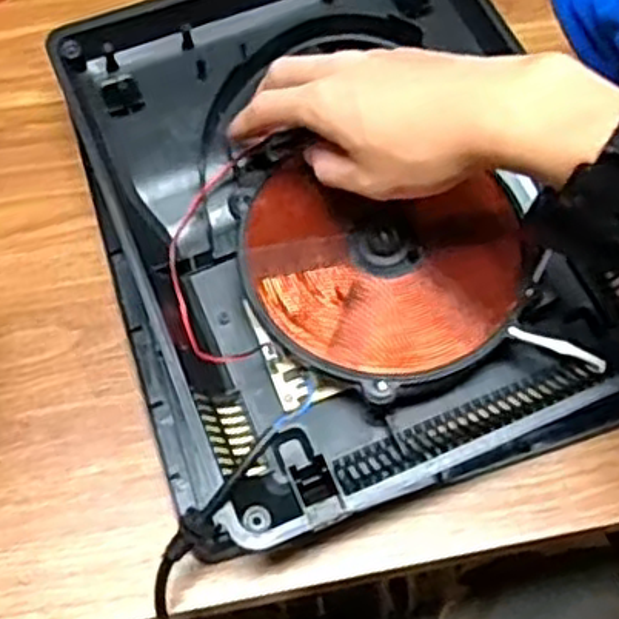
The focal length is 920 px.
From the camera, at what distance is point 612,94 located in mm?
392

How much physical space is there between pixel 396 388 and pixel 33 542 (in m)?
0.209

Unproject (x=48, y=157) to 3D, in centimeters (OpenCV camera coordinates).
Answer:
(-16.8, -9.8, 58.7)

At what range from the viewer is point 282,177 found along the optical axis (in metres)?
0.527

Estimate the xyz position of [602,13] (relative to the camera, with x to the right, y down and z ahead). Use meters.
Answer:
(0.188, -0.190, 0.583)

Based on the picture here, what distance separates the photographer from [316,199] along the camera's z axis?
0.517 metres

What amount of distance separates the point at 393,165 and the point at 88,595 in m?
0.268

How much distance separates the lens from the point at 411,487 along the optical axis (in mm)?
505

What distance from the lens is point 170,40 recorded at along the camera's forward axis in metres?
0.591

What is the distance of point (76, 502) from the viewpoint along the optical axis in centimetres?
50.5

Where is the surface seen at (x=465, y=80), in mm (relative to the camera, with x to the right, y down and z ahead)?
(71, -104, 415)

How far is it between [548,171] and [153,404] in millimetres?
255

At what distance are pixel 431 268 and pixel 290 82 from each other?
0.413 feet

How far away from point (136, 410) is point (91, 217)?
12.9 cm

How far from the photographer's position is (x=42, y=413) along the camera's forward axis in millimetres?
524

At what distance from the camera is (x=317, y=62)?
46.6 centimetres

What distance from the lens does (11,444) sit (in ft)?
1.699

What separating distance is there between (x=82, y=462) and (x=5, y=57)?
11.40 inches
